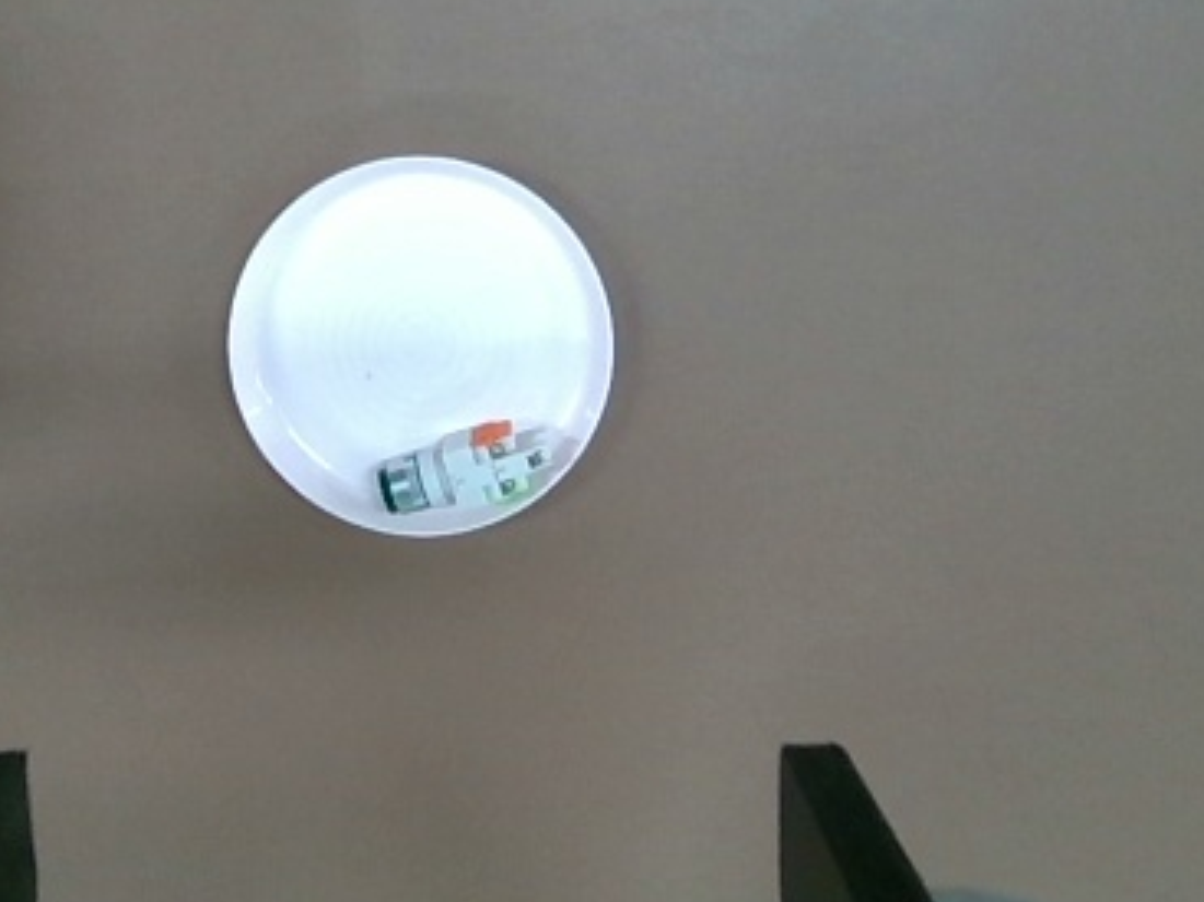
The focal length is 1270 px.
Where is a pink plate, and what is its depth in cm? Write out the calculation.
Position in the image: (388, 303)
Edge pixels: (228, 347), (615, 347)
Apparent size = 615 − 228 = 387 px
True size ≈ 18.7 cm
Depth = focal length × true size ÷ apparent size = 1270 × 18.7 ÷ 387 = 61.4 cm
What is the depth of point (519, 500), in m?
0.614
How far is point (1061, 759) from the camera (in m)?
0.649
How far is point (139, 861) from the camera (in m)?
0.670
